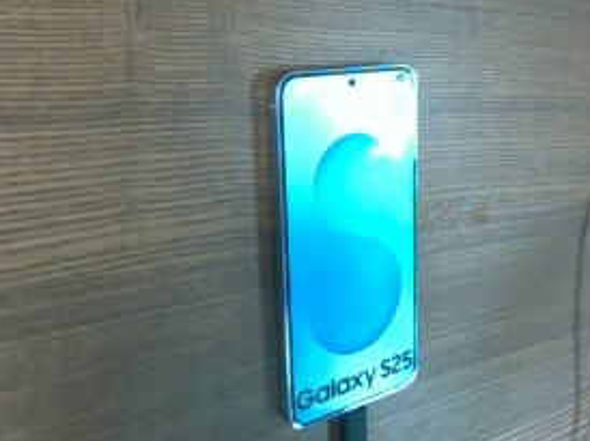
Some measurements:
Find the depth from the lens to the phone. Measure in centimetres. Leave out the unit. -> 27.6
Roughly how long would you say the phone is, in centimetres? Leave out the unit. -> 14.4
